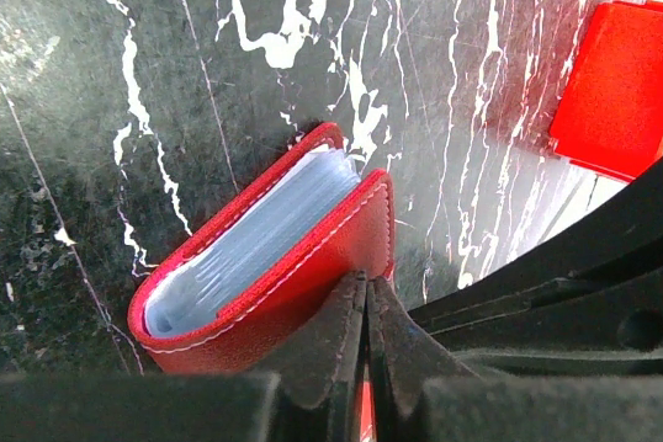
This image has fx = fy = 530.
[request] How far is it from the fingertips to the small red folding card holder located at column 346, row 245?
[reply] 2.1 cm
